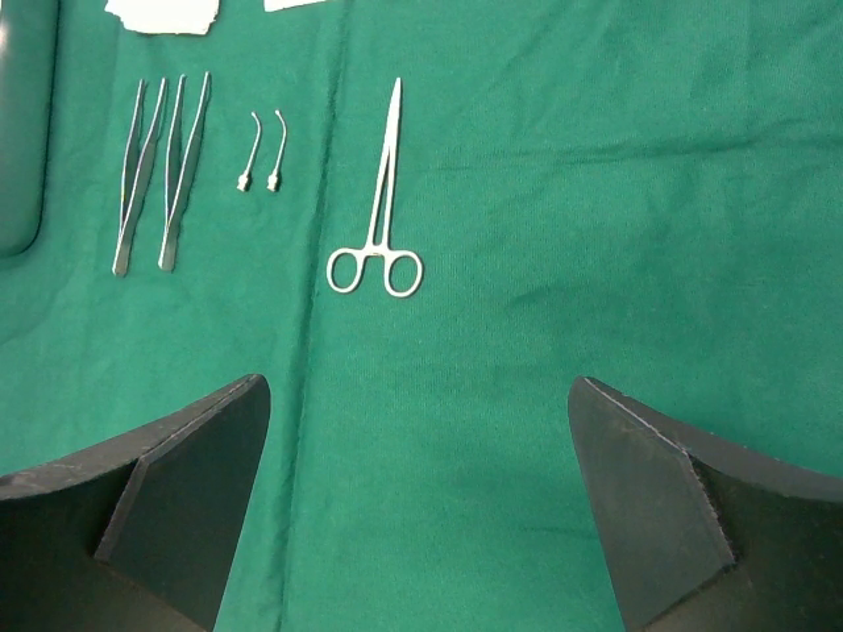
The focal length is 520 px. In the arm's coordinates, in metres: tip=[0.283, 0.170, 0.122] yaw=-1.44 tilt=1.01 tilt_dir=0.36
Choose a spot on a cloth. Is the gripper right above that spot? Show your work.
Cloth: pixel (619, 184)
Where the gripper would land: (495, 374)
Gap right in the image ~ 0.063 m
Gap up in the image ~ 0.093 m
Image right, in the arm's axes = (cos(yaw), sin(yaw)) = (cos(-1.44), sin(-1.44)) = (0.130, -0.991)
Image up, in the arm's axes = (-sin(yaw), cos(yaw)) = (0.991, 0.130)
Move = gap right * image right + gap up * image up = 0.063 * (0.130, -0.991) + 0.093 * (0.991, 0.130) = (0.100, -0.050) m
Target = tip + move = (0.283, 0.170) + (0.100, -0.050) = (0.383, 0.120) m
Length of the move = sqrt(0.100**2 + (-0.050)**2) = 0.112 m
Lined up (within 0.02 m)? 0.112 >= 0.02, so no
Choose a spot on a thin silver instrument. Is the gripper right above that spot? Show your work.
Thin silver instrument: pixel (373, 249)
Where the gripper would land: (495, 374)
Gap right in the image ~ -0.067 m
Gap up in the image ~ 0.068 m
Image right, in the arm's axes = (cos(yaw), sin(yaw)) = (cos(-1.44), sin(-1.44)) = (0.130, -0.991)
Image up, in the arm's axes = (-sin(yaw), cos(yaw)) = (0.991, 0.130)
Move = gap right * image right + gap up * image up = -0.067 * (0.130, -0.991) + 0.068 * (0.991, 0.130) = (0.059, 0.075) m
Target = tip + move = (0.283, 0.170) + (0.059, 0.075) = (0.342, 0.245) m
Length of the move = sqrt(0.059**2 + 0.075**2) = 0.095 m
Lined up (within 0.02 m)? 0.095 >= 0.02, so no
